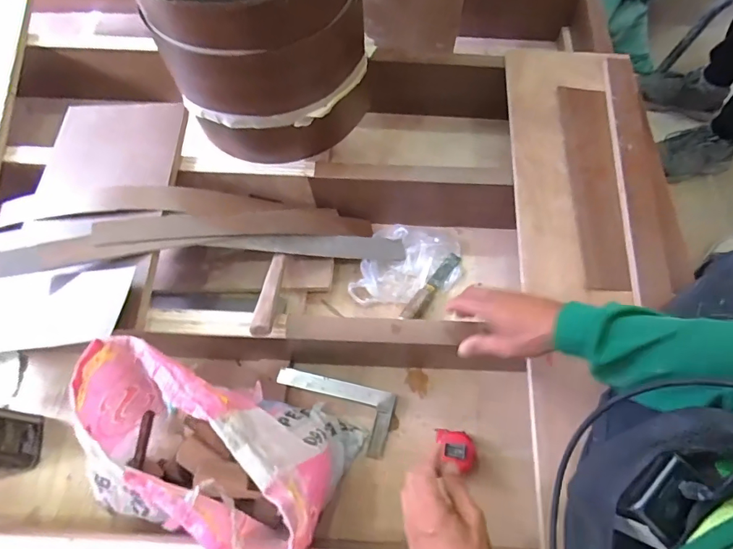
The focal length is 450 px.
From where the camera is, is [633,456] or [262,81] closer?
[633,456]

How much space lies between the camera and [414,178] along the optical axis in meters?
0.77

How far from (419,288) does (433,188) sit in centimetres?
18.7

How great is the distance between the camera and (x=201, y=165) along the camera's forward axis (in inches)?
32.06

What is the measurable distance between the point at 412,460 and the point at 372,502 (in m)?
0.09

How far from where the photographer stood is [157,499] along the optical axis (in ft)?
1.61

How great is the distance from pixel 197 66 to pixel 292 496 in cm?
56.9

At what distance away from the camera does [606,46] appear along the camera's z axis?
1.01 metres

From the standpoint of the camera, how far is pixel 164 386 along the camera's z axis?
56.7cm

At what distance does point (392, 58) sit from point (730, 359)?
2.506ft

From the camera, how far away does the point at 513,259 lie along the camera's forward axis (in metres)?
0.84

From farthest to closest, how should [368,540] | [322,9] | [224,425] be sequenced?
[368,540], [322,9], [224,425]

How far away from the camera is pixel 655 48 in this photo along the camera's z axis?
46.73 inches

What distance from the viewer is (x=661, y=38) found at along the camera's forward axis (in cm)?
118.7

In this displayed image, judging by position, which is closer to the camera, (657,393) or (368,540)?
(657,393)

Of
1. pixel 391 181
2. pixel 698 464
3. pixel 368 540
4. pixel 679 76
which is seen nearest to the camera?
pixel 698 464

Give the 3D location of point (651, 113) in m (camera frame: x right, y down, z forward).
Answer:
(0.797, -0.449, 1.154)

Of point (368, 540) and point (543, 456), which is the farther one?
point (368, 540)

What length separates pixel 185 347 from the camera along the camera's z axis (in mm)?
806

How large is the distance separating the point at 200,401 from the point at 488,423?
0.45 m

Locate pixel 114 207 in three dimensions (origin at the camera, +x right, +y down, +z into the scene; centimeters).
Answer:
(-39.5, -10.8, 75.4)

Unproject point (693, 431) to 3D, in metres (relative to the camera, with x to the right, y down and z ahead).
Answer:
(0.255, 0.122, 0.325)

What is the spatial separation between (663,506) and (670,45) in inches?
54.89
